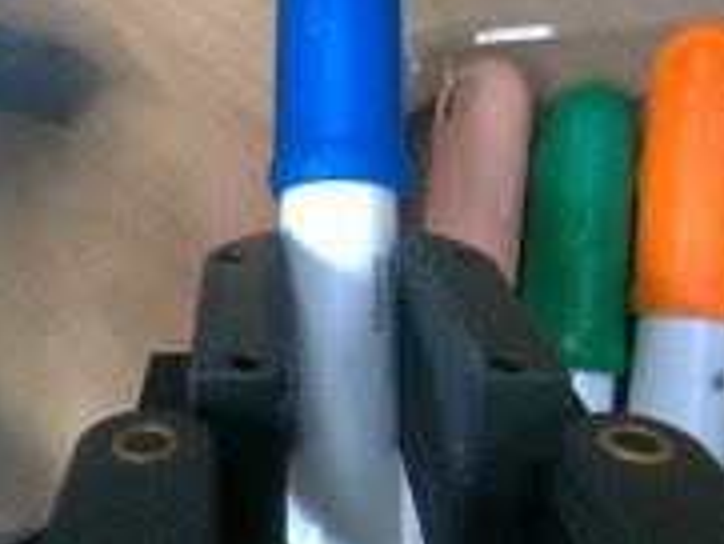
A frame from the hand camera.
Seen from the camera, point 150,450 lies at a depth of 0.074 meters.
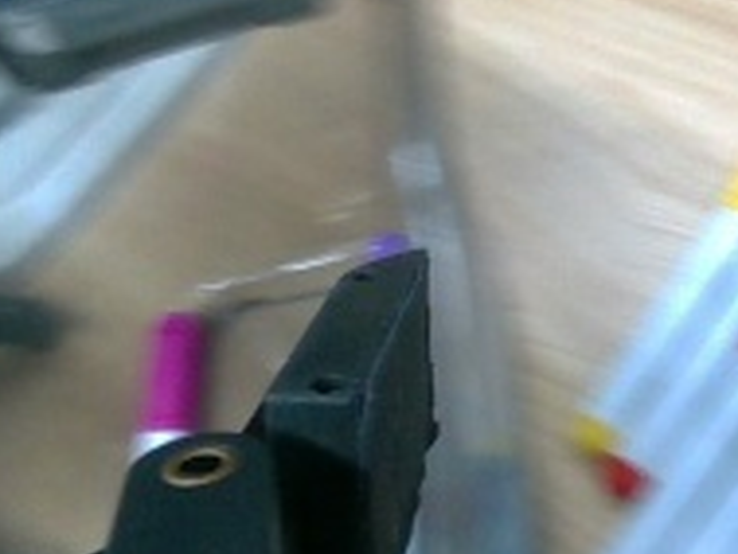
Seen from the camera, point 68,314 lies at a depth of 0.372 meters.
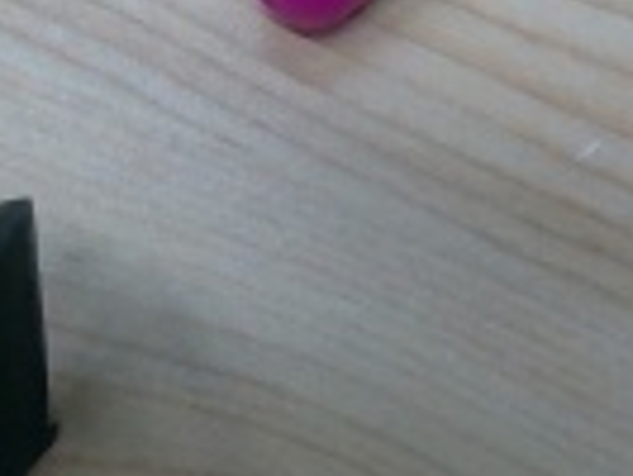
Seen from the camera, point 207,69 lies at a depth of 0.122 meters.
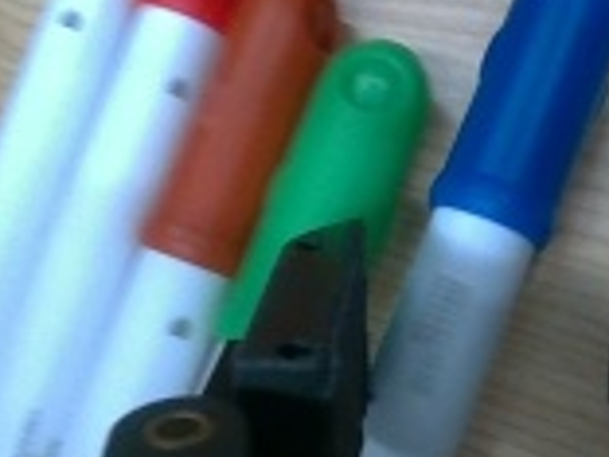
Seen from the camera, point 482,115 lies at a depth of 0.110 meters.
